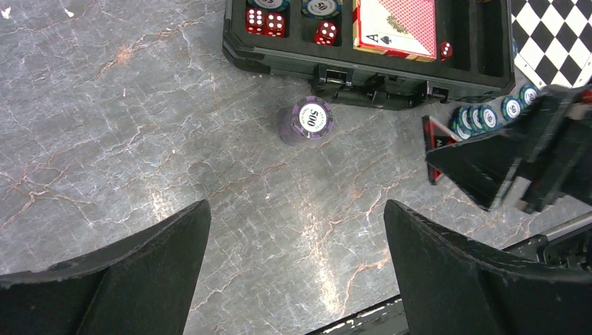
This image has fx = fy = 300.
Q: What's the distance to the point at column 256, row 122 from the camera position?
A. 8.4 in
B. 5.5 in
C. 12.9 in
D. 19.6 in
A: C
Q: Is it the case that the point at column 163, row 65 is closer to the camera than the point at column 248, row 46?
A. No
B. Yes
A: A
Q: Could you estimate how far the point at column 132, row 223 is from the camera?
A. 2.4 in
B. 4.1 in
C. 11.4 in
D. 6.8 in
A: C
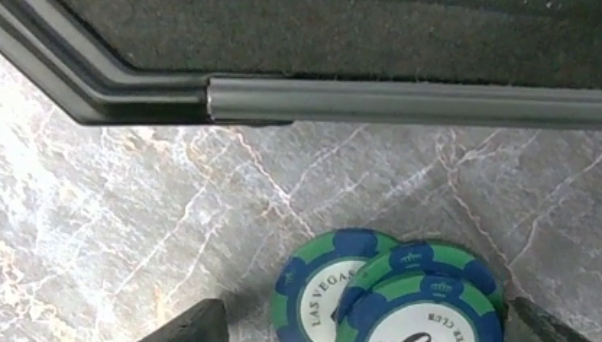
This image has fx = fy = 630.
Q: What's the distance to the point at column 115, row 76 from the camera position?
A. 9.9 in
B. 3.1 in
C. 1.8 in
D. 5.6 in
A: B
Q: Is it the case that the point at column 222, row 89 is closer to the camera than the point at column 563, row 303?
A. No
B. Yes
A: B
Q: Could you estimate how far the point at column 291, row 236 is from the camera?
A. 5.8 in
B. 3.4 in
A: A
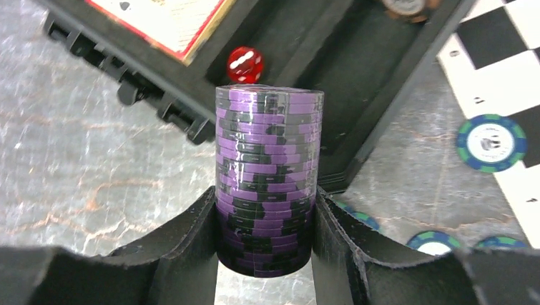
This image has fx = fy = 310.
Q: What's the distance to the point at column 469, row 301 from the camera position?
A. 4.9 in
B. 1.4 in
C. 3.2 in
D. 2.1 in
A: B
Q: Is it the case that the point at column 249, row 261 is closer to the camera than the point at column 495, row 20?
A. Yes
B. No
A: A
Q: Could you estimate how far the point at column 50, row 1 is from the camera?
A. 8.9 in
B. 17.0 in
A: A
